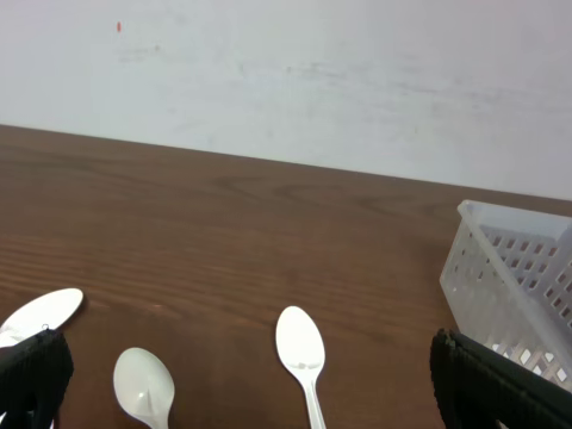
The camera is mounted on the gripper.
Sliding the camera sideways to get the white basket at (x=533, y=279) out of the shot quickest, which way should it move, right or left? -> left
To separate the white handle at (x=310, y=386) from the gripper, is it good advice to move the white handle toward the camera image's left? -> no
